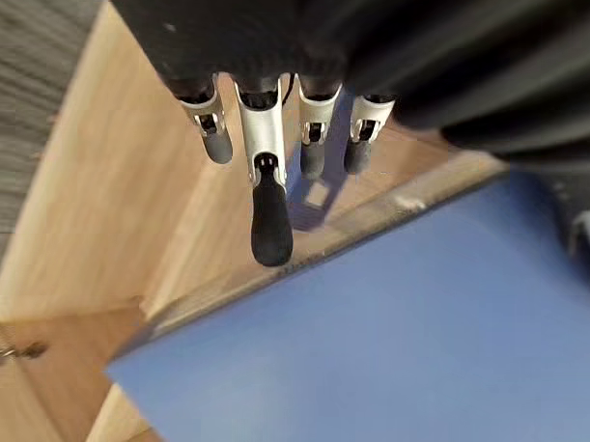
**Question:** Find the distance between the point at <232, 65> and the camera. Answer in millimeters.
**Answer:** Around 75 mm.

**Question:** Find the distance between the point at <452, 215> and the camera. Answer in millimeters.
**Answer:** Around 129 mm.

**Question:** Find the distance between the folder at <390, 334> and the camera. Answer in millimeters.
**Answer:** Around 130 mm.

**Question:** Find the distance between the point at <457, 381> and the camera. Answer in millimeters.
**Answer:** Around 121 mm.

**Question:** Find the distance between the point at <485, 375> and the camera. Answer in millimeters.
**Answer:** Around 119 mm.

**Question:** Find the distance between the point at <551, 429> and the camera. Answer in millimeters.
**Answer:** Around 111 mm.

